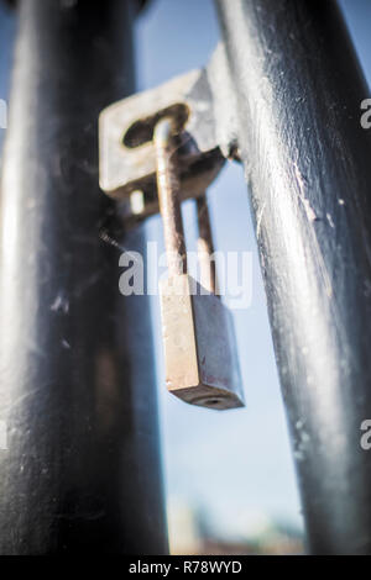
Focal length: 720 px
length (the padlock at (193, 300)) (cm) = 9.7
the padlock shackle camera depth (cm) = 26.5
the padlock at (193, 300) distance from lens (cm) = 23.9
